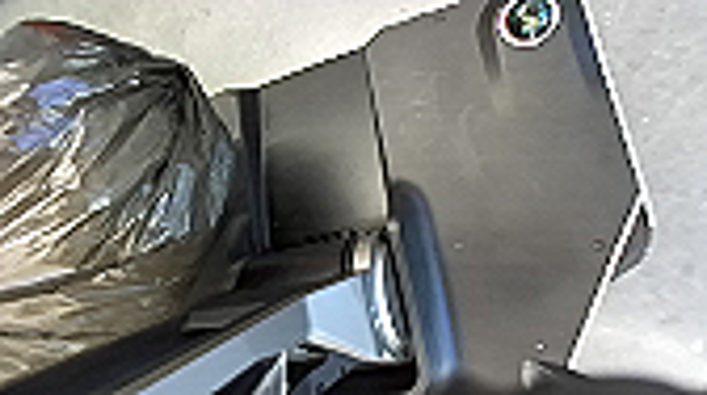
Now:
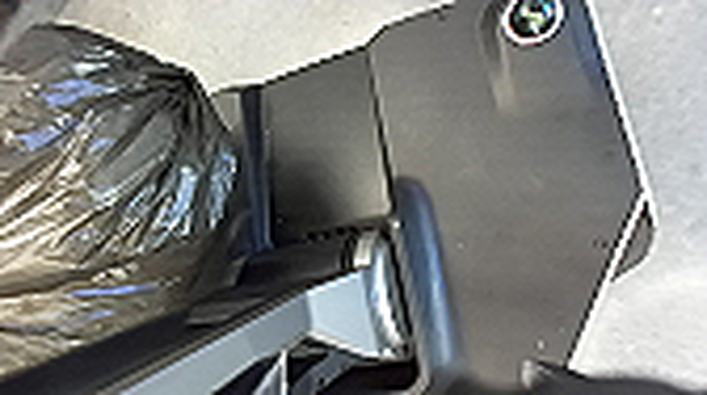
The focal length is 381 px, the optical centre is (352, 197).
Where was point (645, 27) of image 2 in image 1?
[693, 115]
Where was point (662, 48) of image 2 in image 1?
[701, 141]
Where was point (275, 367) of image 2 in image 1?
on the gripper
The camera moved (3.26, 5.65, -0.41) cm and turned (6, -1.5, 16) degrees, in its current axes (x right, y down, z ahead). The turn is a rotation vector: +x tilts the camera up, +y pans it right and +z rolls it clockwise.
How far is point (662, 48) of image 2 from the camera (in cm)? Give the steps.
In image 1: (701, 141)
Lens distortion: small
With the camera's turn undone = (701, 141) rotated by (-6, 1.5, -16) degrees = (688, 85)
Disparity in y = 85 - 48 = 37 px
Pixels from centre = 85 - 197 = -112 px
Depth = (focal length · move down - pixels from centre · move ahead) / disparity = (381 · 5.65 - (-112) · (-0.41)) / 37 = (2152.65 - 45.92) / 37 = 2106.73 / 37 = 56.9 cm
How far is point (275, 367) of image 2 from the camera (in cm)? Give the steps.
In image 1: it moves with the camera, so can't triangulate
Depth by eye ≈ 11.5 cm
